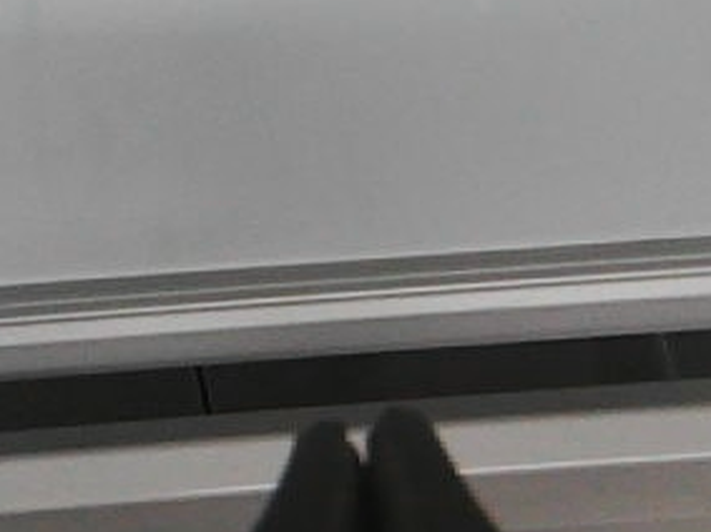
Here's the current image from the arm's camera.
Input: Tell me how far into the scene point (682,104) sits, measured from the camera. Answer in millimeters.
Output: 210 millimeters
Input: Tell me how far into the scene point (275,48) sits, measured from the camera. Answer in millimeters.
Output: 195 millimeters
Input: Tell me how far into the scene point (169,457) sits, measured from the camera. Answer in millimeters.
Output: 262 millimeters
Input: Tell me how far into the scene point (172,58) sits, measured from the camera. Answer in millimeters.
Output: 194 millimeters
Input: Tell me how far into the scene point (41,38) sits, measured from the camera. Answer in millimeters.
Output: 189 millimeters
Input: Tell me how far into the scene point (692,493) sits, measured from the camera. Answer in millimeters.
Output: 262 millimeters
